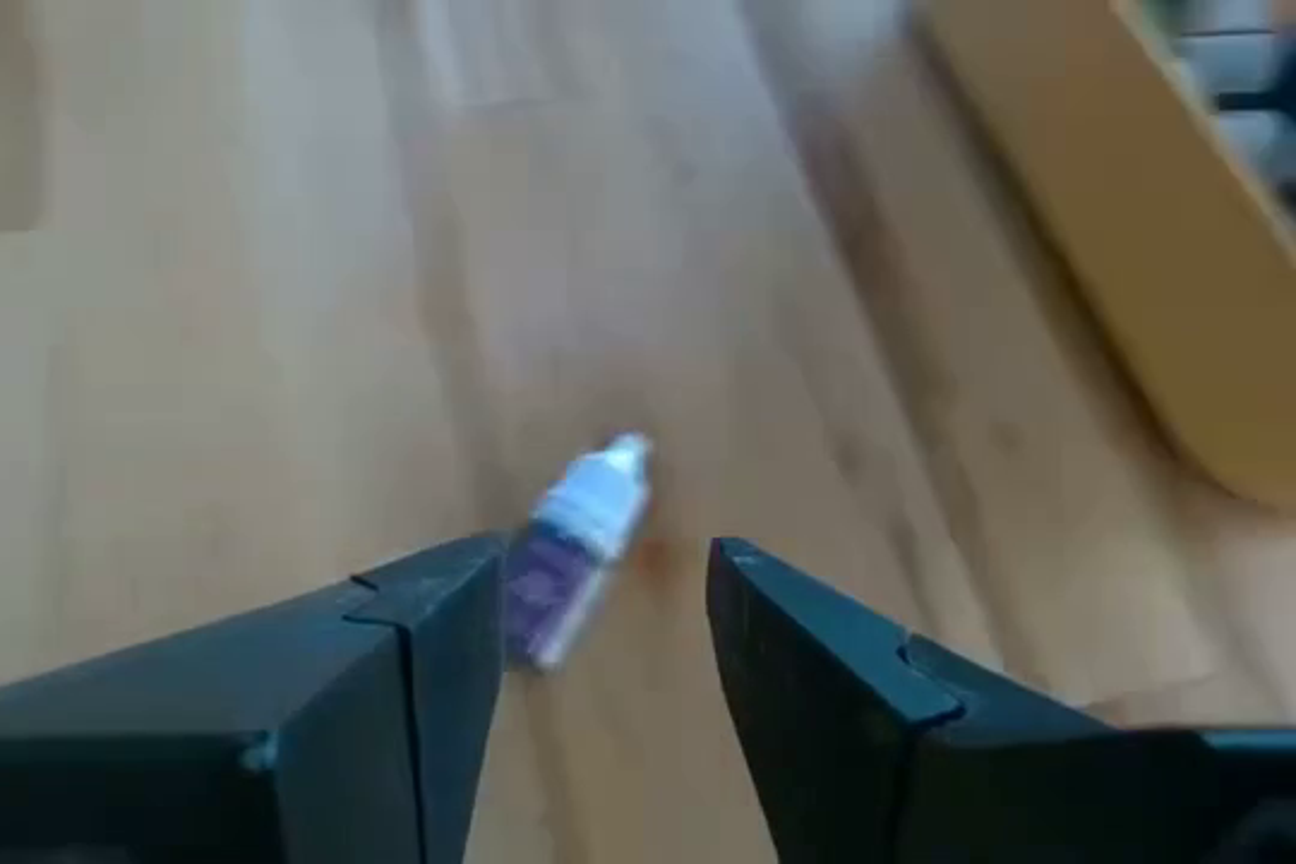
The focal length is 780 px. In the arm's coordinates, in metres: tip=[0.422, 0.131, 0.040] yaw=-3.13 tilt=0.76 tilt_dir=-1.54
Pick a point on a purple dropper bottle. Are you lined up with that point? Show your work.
Purple dropper bottle: pixel (572, 548)
Where the gripper would land if lowered straight down: (601, 623)
Offset right in the picture ≈ -0.006 m
Offset up in the picture ≈ 0.011 m
Picture right, in the arm's axes = (cos(yaw), sin(yaw)) = (cos(-3.13), sin(-3.13)) = (-1.000, -0.012)
Picture up, in the arm's axes = (-sin(yaw), cos(yaw)) = (0.012, -1.000)
Move = offset right * picture right + offset up * picture up = -0.006 * (-1.000, -0.012) + 0.011 * (0.012, -1.000) = (0.006, -0.011) m
New position = tip + move = (0.422, 0.131) + (0.006, -0.011) = (0.428, 0.120) m
Distance to move = sqrt(0.006^2 + (-0.011)^2) = 0.013 m
Lined up (within 0.02 m)? 0.013 < 0.02, so yes
